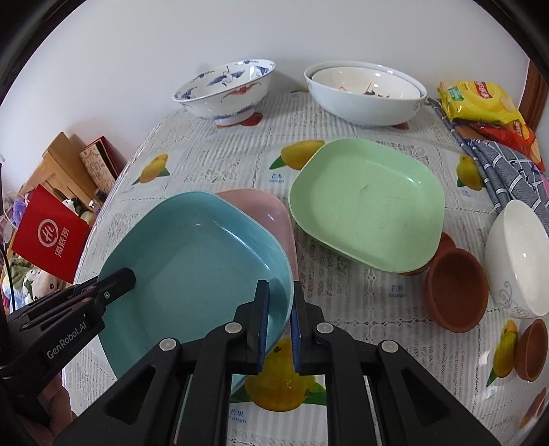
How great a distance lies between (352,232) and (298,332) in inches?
5.25

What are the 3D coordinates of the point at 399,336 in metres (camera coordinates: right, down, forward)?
(0.098, 0.083, 0.137)

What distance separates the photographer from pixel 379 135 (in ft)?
0.823

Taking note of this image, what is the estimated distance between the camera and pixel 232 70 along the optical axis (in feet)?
1.054

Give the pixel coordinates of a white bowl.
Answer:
(518, 257)

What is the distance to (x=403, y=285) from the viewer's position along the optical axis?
158mm

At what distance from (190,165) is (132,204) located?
0.110 metres

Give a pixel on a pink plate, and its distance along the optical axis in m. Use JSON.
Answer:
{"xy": [271, 214], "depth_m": 0.178}

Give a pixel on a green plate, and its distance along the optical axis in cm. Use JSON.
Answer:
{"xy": [367, 202], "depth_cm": 20.1}

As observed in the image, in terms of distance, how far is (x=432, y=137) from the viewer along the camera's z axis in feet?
0.804

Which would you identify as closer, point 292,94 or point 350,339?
point 350,339

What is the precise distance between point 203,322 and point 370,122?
29.9 cm

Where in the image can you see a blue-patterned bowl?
(226,89)

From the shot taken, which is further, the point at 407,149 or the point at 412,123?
the point at 412,123

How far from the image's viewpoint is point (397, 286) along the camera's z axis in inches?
6.23

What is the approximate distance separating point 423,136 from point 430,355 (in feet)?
0.988

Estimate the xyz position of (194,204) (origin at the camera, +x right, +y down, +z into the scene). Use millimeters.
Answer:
(-66, -23, 155)

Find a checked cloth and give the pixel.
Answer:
[508, 172]

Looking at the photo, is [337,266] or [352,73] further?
[352,73]

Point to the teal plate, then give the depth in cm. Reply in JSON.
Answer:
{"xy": [192, 261], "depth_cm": 14.6}

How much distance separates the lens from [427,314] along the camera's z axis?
0.459 feet

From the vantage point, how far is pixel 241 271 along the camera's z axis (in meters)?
0.137

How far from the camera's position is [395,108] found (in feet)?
0.662
